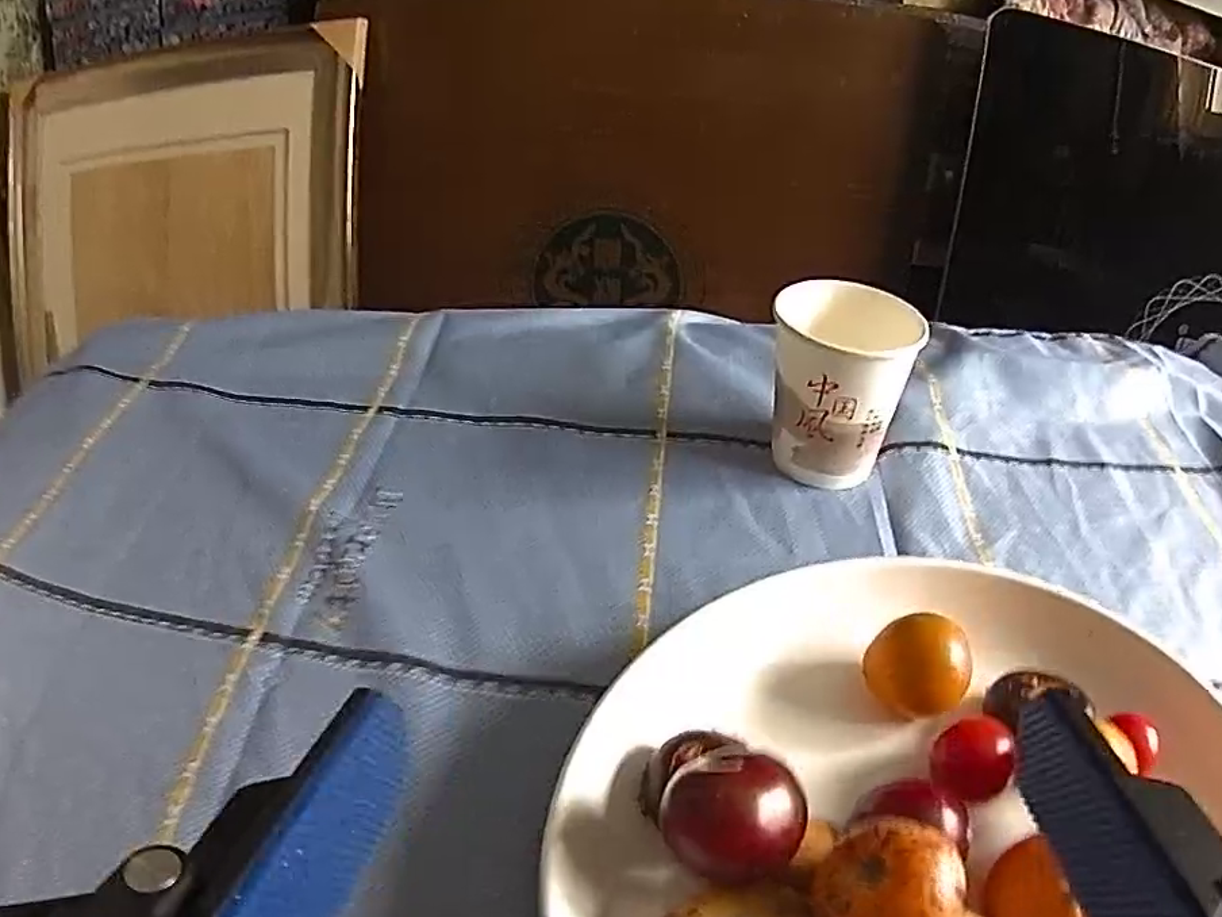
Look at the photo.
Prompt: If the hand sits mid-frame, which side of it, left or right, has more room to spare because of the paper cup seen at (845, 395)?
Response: left

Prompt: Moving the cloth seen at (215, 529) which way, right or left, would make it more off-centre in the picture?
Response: left

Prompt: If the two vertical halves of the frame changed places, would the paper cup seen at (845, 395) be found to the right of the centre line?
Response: no

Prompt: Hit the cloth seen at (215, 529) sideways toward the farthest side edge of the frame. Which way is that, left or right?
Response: right

